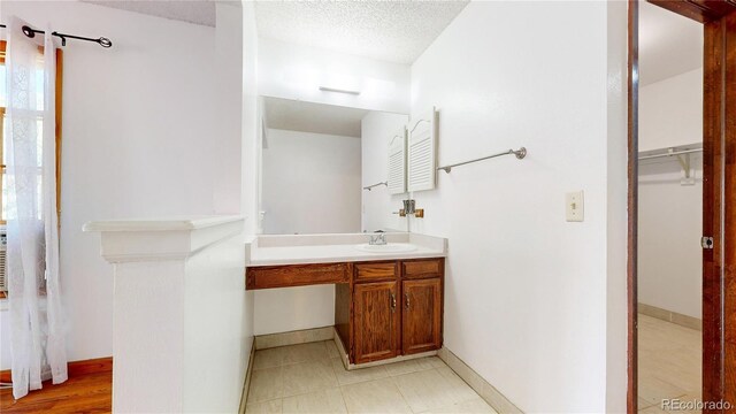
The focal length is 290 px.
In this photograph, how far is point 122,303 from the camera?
0.53 metres

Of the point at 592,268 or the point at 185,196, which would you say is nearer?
the point at 592,268

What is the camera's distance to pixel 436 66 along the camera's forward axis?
7.00ft

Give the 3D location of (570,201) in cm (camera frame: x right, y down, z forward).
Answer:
(81, -2, 116)

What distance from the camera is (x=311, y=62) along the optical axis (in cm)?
226

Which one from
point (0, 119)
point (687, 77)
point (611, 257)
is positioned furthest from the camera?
point (0, 119)

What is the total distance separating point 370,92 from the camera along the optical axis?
240 cm

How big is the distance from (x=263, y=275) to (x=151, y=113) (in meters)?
1.37

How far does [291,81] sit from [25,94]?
1485mm

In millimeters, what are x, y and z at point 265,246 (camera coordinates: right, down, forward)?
(-766, 295, 2156)

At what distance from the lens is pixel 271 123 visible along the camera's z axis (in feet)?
7.20

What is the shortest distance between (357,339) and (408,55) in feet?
7.15

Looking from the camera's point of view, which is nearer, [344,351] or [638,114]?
[638,114]

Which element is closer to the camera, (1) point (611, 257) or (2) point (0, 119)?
(1) point (611, 257)

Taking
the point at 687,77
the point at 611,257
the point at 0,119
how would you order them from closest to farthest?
the point at 611,257
the point at 687,77
the point at 0,119

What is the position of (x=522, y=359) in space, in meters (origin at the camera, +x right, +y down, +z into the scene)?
(0.74, 0.73, 1.39)

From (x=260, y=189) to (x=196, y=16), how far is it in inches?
48.2

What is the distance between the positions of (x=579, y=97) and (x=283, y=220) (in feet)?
6.24

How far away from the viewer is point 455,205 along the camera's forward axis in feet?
6.21

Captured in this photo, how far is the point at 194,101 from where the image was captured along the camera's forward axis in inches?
80.2

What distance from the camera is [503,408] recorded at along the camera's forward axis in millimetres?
1479

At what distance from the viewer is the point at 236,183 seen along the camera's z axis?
1.42 meters

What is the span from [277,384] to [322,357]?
39 centimetres
